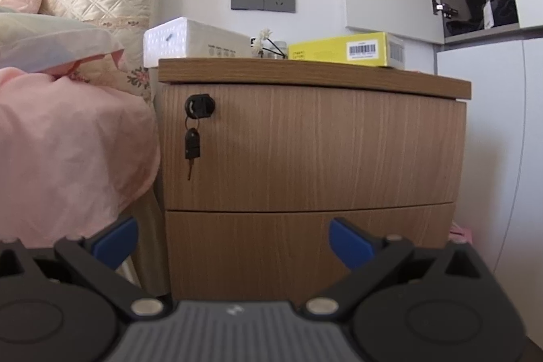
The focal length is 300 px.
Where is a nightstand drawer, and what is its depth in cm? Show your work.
Position in the image: (280, 148)
Edges: (311, 210), (313, 87)
Size in pixels = sqrt((313 - 311)**2 + (210 - 87)**2) = 123 px
Real size ~ 13.9 cm
Depth = focal length * real size / size in pixels = 300 * 13.9 / 123 = 33.9 cm
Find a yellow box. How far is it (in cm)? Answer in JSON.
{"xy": [376, 50], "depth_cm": 29.3}
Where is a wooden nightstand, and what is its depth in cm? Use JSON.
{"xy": [303, 144], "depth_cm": 32.0}
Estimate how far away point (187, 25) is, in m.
0.328
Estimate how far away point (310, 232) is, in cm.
33.6
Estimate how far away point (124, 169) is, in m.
0.383
